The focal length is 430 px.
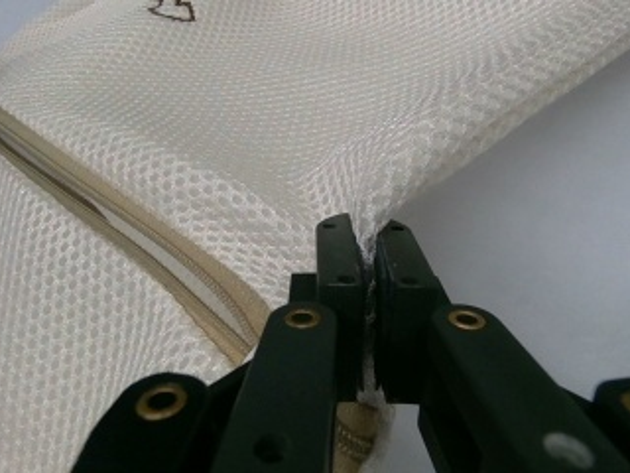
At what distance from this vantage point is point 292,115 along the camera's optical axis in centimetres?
19.3

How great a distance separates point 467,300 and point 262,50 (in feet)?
0.530

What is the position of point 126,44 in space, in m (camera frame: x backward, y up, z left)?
(-0.237, 0.106, 0.104)

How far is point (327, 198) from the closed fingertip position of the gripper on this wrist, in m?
0.025

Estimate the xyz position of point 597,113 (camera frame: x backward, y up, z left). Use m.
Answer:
(-0.168, 0.049, -0.113)

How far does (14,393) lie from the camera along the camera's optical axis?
136mm

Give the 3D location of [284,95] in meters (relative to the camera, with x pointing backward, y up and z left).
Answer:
(-0.200, 0.066, 0.014)

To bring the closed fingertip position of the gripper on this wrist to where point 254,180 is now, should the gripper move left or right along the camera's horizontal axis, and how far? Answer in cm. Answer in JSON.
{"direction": "left", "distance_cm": 3.4}

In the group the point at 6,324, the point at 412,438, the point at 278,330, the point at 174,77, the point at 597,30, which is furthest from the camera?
the point at 174,77

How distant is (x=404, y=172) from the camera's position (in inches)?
4.13

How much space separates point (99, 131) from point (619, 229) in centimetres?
19.6

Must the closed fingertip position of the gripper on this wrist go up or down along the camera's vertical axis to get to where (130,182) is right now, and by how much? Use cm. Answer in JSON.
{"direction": "up", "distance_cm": 2.5}

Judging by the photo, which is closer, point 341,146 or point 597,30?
point 597,30

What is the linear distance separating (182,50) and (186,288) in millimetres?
157

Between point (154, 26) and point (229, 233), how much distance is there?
7.38 inches

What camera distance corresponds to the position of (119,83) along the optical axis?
220 millimetres

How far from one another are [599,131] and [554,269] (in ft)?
0.217

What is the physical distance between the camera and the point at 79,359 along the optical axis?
133mm

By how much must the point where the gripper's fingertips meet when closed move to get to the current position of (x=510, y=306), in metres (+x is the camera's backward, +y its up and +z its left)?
(-0.022, -0.016, -0.051)

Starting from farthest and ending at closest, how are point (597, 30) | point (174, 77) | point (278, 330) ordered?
1. point (174, 77)
2. point (597, 30)
3. point (278, 330)

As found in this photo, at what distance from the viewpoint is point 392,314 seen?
0.242ft

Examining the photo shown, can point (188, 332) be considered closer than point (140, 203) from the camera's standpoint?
Yes

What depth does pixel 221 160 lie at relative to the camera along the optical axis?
181mm

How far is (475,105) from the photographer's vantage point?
11.0 centimetres

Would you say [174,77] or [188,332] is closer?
[188,332]

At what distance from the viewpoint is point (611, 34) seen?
0.429 feet

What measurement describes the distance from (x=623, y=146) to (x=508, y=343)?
0.139 meters
